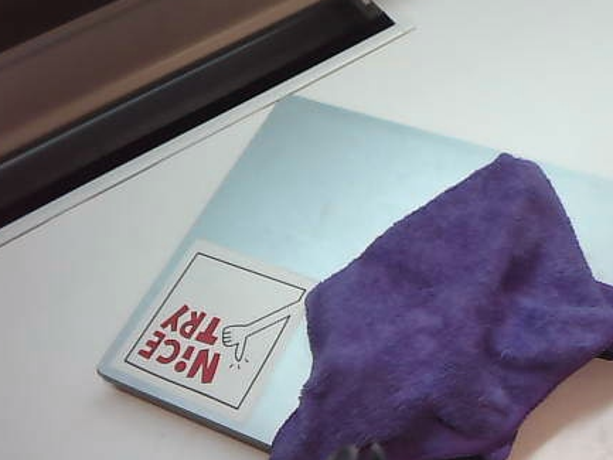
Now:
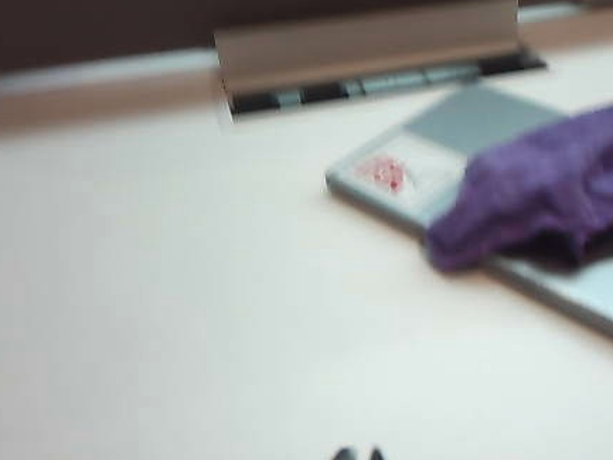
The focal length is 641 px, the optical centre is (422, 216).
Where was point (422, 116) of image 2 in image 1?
[220, 199]
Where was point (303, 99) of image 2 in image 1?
[44, 183]
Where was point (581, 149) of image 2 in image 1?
[470, 292]
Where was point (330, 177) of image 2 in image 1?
[109, 377]
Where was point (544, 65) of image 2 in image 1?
[384, 23]
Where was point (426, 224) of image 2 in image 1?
[268, 444]
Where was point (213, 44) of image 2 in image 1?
out of view
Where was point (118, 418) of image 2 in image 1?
out of view
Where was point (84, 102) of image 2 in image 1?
out of view
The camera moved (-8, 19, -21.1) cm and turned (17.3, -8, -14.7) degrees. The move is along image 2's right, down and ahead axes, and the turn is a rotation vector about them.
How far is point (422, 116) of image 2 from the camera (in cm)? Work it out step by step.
Same point in image 1: (220, 199)
Lens distortion: small
Corrected for the turn = (220, 199) rotated by (-17.3, 8, 14.7) degrees = (296, 352)
Shift in y = 352 - 116 = 236 px
Pixels from centre = 352 - 216 = 136 px
Depth = (focal length * move down - pixels from centre * move ahead) / shift = (641 * 19 - 136 * (-21.1)) / 236 = (12179 - (-2869.6)) / 236 = 15048.6 / 236 = 63.8 cm
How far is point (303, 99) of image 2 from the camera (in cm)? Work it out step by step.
Same point in image 1: (44, 183)
Lens distortion: small
Corrected for the turn = (44, 183) rotated by (-17.3, 8, 14.7) degrees = (148, 294)
Shift in y = 294 - 99 = 195 px
Pixels from centre = 294 - 216 = 78 px
Depth = (focal length * move down - pixels from centre * move ahead) / shift = (641 * 19 - 78 * (-21.1)) / 195 = (12179 - (-1645.8)) / 195 = 13824.8 / 195 = 70.9 cm
